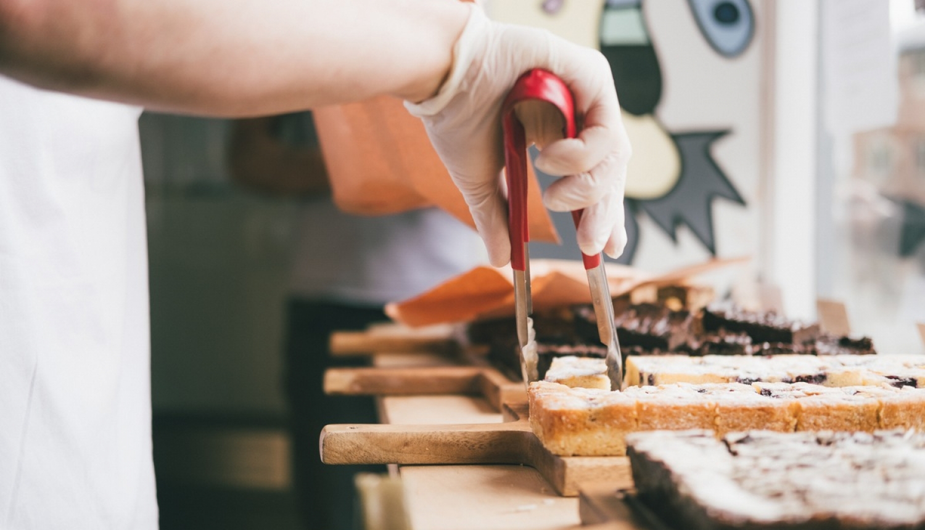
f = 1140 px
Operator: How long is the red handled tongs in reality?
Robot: 216mm
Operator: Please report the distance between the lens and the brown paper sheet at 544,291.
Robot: 1053mm
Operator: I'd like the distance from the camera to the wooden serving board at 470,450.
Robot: 746mm
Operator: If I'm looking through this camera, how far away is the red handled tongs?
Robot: 756mm
